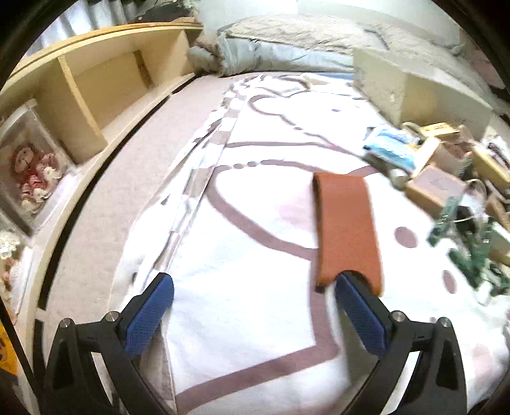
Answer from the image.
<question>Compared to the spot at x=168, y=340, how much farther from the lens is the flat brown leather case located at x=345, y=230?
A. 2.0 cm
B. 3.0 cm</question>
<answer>B</answer>
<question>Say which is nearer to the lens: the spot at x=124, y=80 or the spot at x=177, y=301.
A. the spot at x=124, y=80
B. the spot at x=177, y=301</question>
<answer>B</answer>
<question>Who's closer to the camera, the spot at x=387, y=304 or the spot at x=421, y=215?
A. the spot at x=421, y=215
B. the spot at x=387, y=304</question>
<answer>B</answer>
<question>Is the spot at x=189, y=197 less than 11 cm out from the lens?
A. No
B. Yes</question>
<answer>A</answer>
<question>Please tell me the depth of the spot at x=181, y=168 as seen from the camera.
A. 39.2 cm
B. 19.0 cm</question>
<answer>B</answer>
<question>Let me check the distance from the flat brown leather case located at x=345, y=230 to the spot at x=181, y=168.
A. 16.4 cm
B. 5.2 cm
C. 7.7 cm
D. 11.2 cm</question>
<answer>A</answer>
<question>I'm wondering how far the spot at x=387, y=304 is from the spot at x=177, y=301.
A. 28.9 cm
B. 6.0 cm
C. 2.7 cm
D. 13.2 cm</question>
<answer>D</answer>
